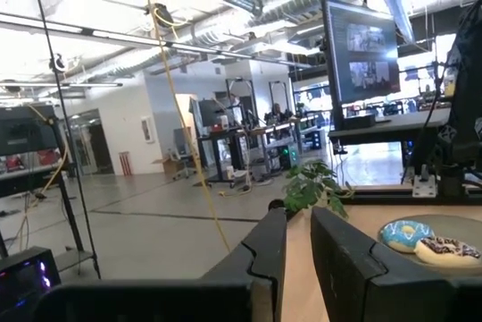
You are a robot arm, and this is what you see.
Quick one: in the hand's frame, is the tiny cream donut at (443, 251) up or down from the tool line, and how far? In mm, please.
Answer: 210 millimetres down
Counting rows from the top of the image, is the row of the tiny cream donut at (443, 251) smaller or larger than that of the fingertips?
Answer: larger
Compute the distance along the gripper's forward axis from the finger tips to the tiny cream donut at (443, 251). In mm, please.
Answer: 257 millimetres
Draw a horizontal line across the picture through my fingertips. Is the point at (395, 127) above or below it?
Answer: above
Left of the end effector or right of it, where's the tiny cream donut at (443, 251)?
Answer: right
